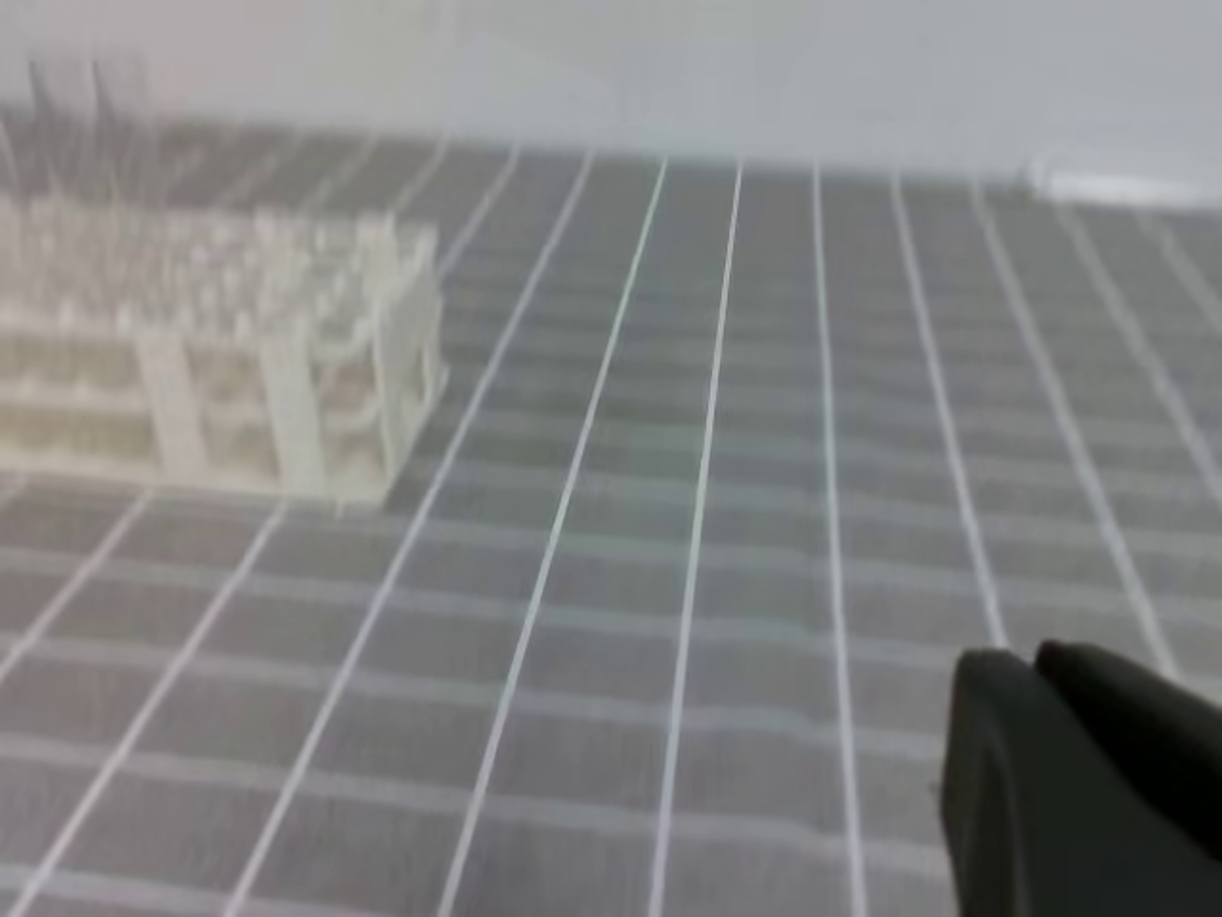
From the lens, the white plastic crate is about 36.8 cm away.
